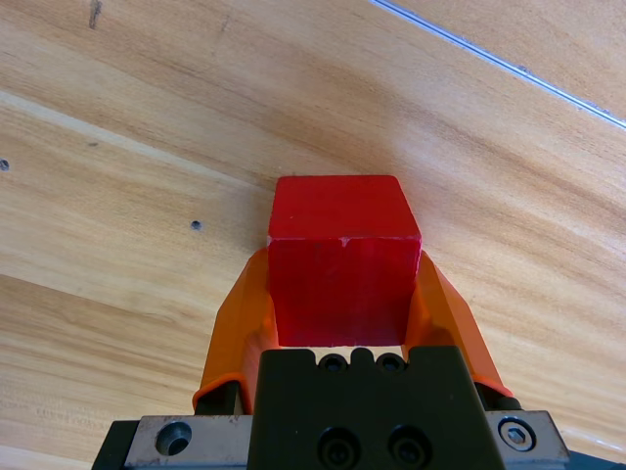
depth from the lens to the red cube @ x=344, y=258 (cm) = 10.3
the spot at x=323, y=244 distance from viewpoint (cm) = 10.1
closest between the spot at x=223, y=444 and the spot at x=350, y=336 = spot at x=223, y=444
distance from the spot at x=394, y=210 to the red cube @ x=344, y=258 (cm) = 2.1
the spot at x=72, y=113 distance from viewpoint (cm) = 12.1
